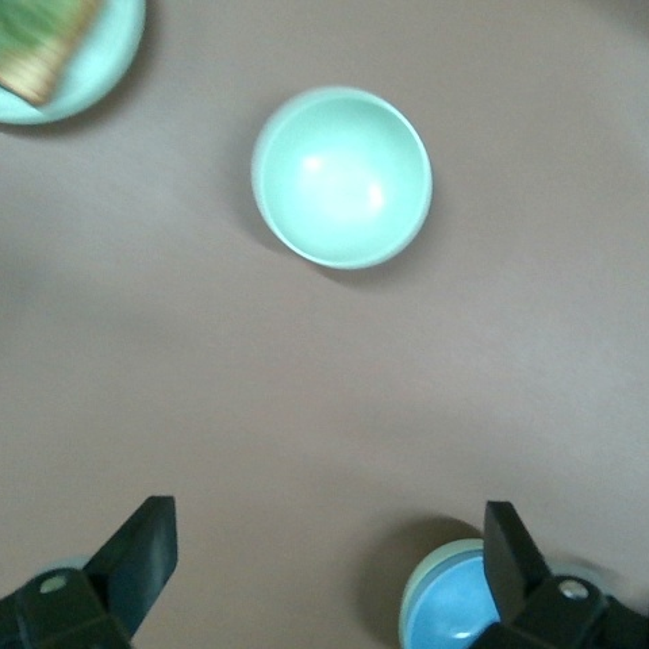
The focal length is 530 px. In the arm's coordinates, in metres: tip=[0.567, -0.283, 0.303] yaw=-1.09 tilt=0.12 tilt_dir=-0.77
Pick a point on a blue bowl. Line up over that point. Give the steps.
Blue bowl: pixel (461, 611)
Where the gripper would land: (313, 383)
Gap right in the picture ~ 0.131 m
Gap up in the picture ~ -0.214 m
Picture right, in the arm's axes = (cos(yaw), sin(yaw)) = (cos(-1.09), sin(-1.09)) = (0.462, -0.887)
Picture up, in the arm's axes = (-sin(yaw), cos(yaw)) = (0.887, 0.462)
Move = gap right * picture right + gap up * picture up = 0.131 * (0.462, -0.887) + (-0.214) * (0.887, 0.462) = (-0.129, -0.215) m
Goal = tip + move = (0.567, -0.283) + (-0.129, -0.215) = (0.438, -0.498) m
Length of the move = sqrt((-0.129)**2 + (-0.215)**2) = 0.251 m
Already lined up (within 0.02 m)? 0.251 >= 0.02, so no
